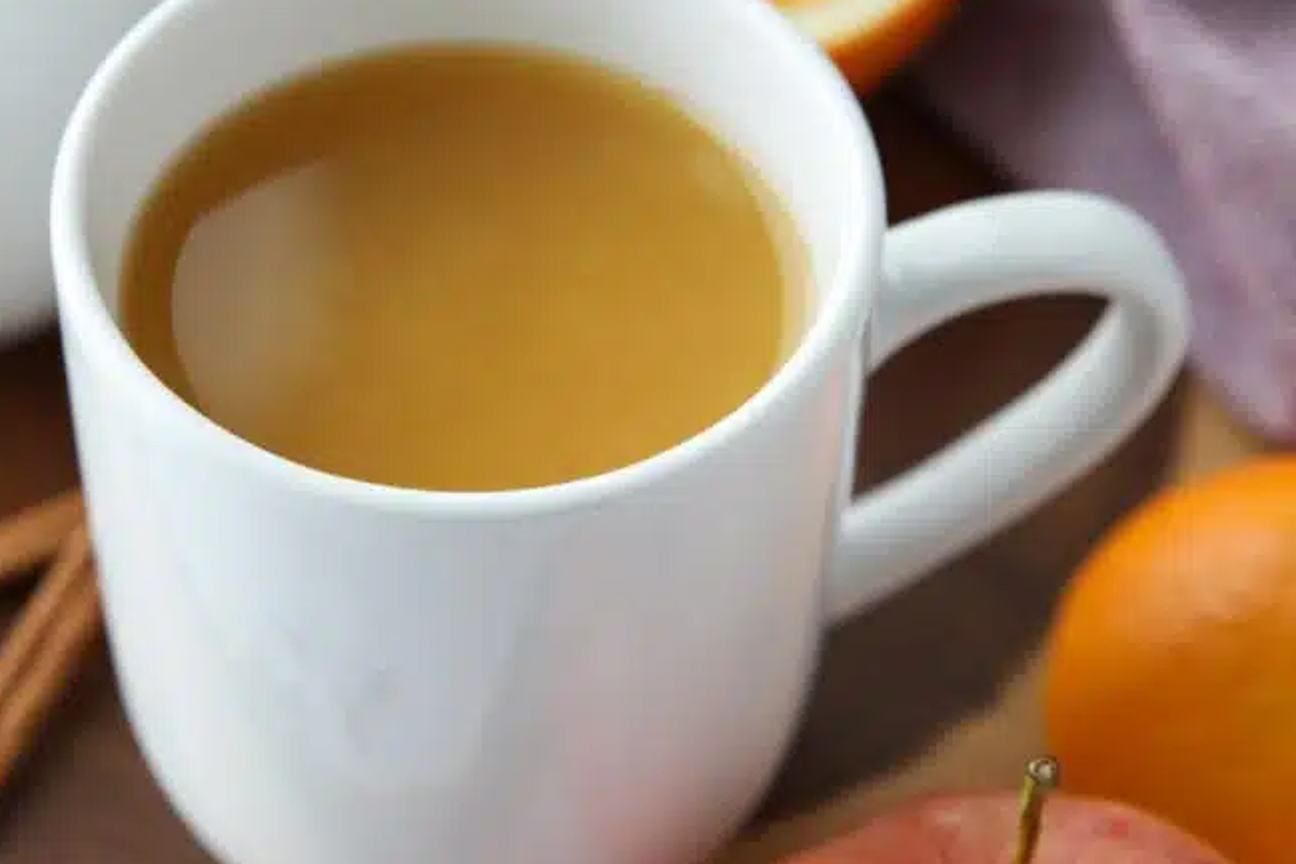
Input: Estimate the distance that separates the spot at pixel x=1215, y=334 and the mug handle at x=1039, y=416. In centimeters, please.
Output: Just about 6.0 centimeters.
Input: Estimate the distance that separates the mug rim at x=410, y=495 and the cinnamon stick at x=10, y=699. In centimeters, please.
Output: Just about 10.1 centimeters.
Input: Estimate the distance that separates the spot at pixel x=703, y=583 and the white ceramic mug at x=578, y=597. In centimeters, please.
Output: Just about 1.6 centimeters.
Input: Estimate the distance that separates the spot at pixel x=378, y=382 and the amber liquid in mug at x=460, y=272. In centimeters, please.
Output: Just about 1.9 centimeters.
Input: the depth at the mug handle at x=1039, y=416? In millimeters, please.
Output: About 525 millimeters from the camera.
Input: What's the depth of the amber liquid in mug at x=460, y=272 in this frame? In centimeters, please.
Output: The amber liquid in mug at x=460, y=272 sits about 51.6 centimeters away.
